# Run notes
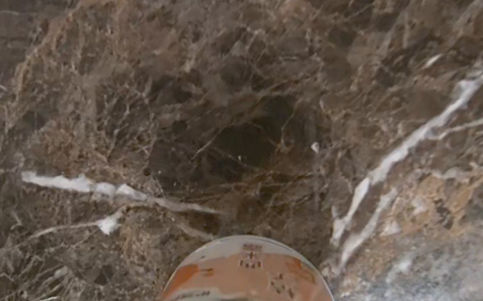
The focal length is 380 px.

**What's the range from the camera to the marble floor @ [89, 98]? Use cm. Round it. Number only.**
15

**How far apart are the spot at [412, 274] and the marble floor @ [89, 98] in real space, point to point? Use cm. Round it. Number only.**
14

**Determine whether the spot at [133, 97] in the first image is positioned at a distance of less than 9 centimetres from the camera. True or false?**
false

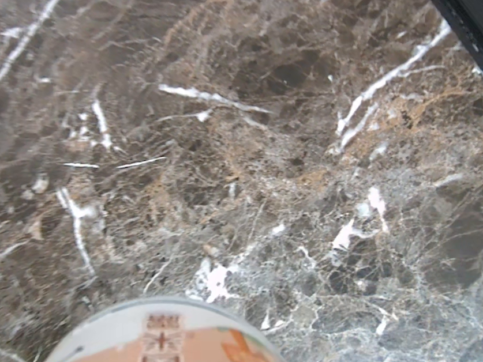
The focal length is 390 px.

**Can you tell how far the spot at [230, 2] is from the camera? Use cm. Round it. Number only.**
29

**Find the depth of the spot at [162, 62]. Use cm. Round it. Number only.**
29

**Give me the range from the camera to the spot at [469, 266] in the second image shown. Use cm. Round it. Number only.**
27

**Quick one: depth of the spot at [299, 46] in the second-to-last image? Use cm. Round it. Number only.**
15

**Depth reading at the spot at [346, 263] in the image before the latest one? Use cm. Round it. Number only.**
15

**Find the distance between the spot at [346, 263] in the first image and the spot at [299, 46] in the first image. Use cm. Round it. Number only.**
8

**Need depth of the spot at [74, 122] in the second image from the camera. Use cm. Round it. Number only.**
30

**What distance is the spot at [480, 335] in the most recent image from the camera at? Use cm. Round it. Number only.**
26

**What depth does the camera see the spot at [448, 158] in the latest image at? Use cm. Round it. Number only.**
27

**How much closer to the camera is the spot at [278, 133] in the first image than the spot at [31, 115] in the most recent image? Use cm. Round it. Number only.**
15

